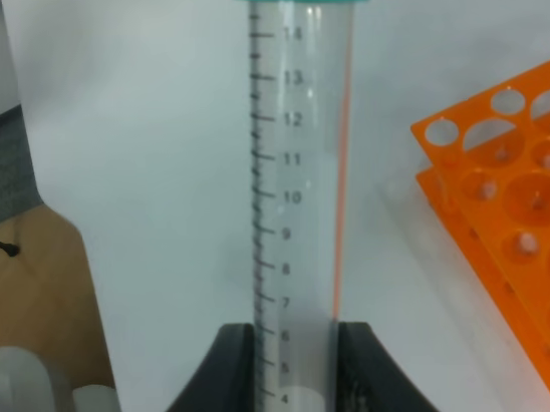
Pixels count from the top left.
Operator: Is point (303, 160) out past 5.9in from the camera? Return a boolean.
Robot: false
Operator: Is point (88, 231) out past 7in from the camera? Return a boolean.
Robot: true
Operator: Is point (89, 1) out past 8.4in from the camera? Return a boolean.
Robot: true
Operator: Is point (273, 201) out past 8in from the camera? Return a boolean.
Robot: false
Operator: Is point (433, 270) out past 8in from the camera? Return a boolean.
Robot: true
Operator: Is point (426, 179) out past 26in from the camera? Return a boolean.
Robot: false
